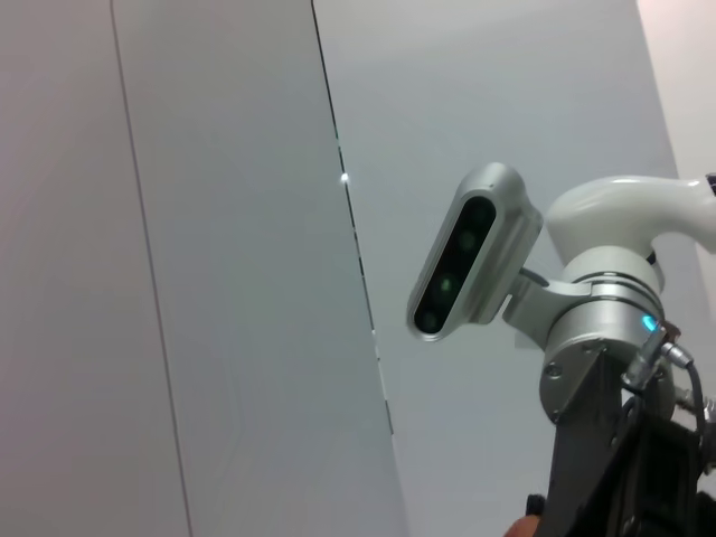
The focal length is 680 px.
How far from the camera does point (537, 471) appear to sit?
2.850ft

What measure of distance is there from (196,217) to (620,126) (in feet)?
1.702

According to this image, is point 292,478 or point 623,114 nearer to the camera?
point 292,478

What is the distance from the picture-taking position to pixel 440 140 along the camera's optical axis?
3.024ft

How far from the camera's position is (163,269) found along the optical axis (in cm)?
60.8

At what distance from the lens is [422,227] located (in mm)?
932

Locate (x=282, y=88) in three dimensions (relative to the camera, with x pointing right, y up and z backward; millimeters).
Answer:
(-87, 234, -876)

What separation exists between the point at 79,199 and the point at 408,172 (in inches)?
19.82

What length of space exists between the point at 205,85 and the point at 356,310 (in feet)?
1.192

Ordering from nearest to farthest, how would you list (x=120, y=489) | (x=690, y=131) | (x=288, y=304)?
(x=120, y=489) → (x=288, y=304) → (x=690, y=131)

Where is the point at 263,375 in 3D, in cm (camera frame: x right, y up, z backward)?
(-9.1, -10.8, -71.0)

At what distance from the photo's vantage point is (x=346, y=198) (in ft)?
3.200

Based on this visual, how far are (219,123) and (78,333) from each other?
30.9 centimetres

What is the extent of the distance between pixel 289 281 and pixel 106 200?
10.72 inches

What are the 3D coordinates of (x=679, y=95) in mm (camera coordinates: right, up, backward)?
(438, 234, -916)

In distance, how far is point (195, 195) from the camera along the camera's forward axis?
0.670m

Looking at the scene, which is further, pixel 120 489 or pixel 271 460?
pixel 271 460

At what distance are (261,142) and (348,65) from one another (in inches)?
9.85

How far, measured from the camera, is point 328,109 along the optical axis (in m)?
0.984

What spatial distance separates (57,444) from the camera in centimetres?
47.6

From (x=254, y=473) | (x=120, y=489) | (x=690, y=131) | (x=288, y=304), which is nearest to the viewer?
(x=120, y=489)

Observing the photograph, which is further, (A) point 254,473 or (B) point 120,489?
(A) point 254,473

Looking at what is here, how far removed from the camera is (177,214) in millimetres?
640
